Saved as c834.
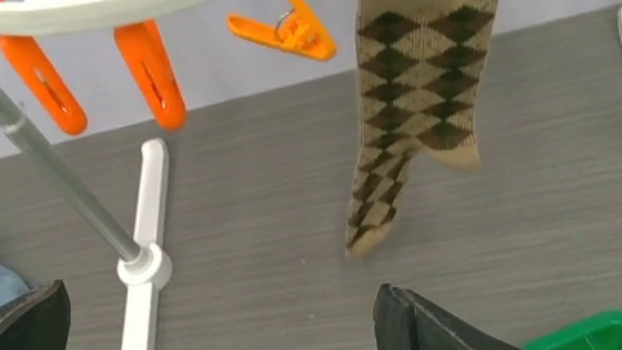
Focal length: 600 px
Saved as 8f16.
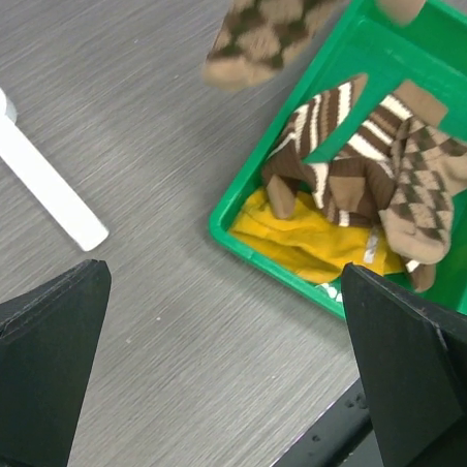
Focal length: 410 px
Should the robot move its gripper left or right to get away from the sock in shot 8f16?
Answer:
left
